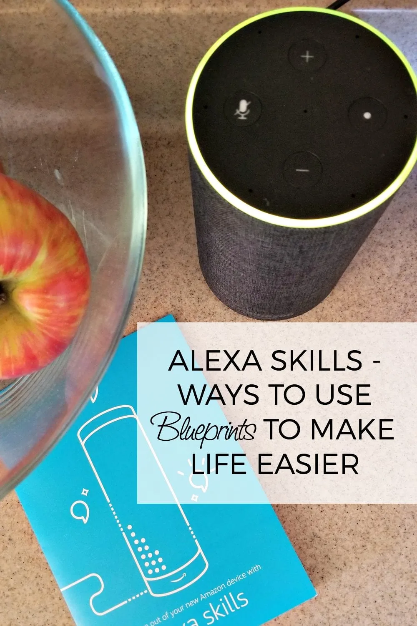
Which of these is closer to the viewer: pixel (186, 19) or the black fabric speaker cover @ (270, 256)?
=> The black fabric speaker cover @ (270, 256) sits closer.
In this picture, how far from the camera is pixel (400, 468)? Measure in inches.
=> I'd estimate 23.3 inches.
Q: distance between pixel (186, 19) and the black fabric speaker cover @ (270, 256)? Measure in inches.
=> About 8.0 inches, straight-line.
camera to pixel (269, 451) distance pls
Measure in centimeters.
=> 59.2 centimeters, roughly.
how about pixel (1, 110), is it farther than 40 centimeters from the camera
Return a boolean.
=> True
